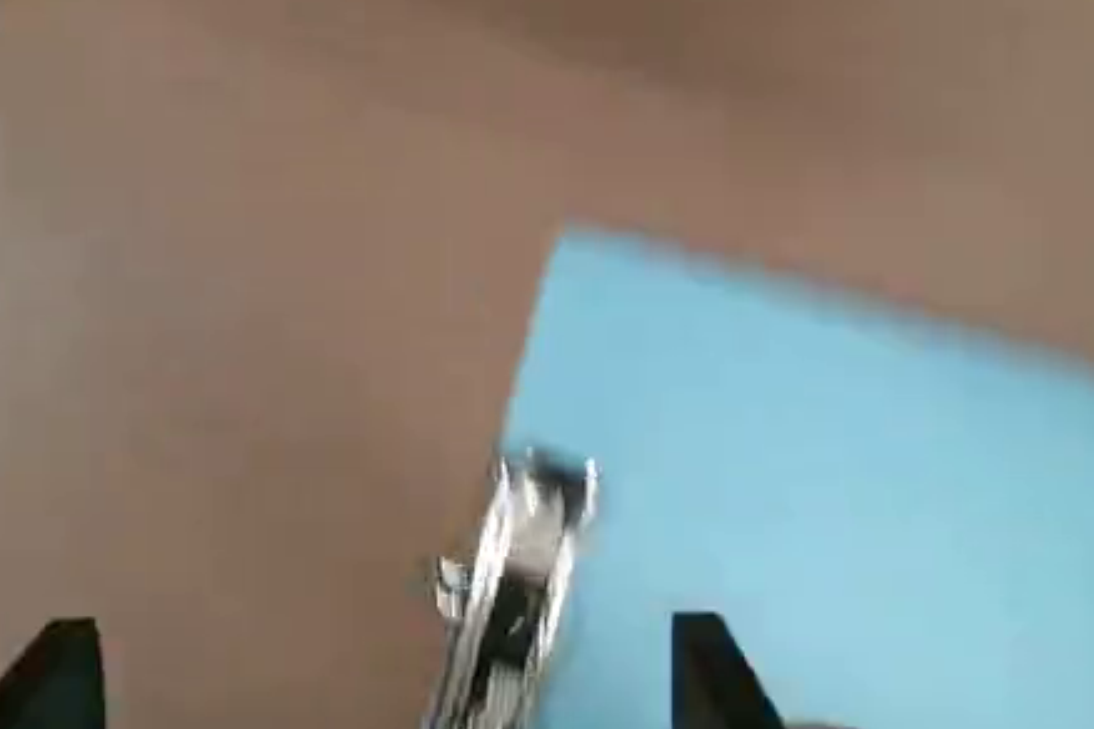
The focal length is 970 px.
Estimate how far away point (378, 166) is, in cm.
28.8
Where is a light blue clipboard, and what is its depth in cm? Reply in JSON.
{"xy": [962, 540], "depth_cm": 24.6}
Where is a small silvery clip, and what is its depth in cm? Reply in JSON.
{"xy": [498, 602], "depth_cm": 28.4}
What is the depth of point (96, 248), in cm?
32.1
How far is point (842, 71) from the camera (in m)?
0.247
